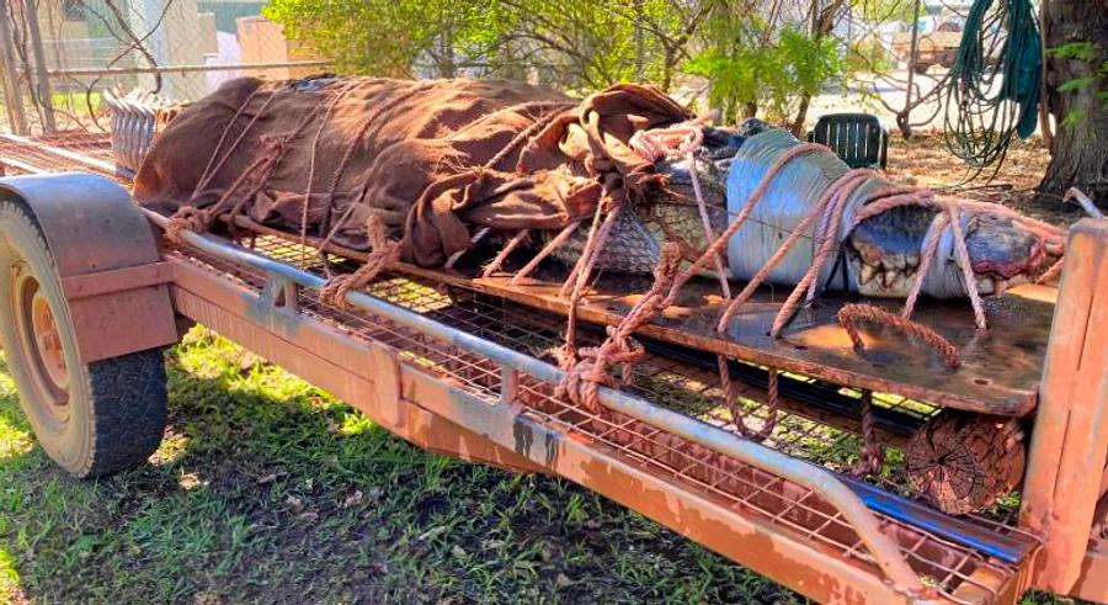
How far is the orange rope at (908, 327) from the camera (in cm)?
179.6
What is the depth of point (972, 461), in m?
1.721
